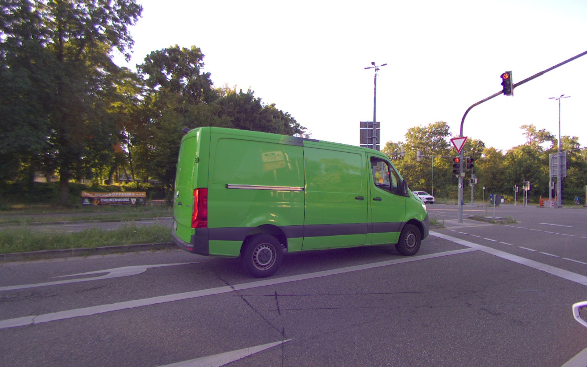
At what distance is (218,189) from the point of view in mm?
4567

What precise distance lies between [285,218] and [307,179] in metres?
0.79

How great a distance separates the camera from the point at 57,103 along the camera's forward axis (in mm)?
16915

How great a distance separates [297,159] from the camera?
210 inches

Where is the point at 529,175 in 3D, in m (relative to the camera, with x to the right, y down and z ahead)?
(44.23, -1.94, 56.97)

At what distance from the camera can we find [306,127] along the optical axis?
223 feet

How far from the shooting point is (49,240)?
20.9ft

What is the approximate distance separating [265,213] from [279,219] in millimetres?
281

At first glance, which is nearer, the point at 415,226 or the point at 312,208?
the point at 312,208

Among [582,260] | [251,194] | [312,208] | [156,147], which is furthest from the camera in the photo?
[156,147]

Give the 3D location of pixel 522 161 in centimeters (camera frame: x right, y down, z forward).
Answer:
(4330, -438, 5752)

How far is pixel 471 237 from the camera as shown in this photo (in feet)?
29.8

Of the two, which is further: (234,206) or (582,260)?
(582,260)

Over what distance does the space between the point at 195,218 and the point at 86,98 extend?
1906cm

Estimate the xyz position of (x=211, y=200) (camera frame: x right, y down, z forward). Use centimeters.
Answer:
(-126, 21, 448)

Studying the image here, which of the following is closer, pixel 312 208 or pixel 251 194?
pixel 251 194

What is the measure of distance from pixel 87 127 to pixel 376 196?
891 inches

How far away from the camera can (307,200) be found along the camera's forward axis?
17.6 feet

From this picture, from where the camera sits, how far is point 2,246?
5662 mm

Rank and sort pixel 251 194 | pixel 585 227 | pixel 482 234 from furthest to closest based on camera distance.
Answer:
pixel 585 227
pixel 482 234
pixel 251 194

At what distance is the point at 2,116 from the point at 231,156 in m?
19.7

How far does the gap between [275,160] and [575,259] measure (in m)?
6.70

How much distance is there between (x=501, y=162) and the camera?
65.5 m
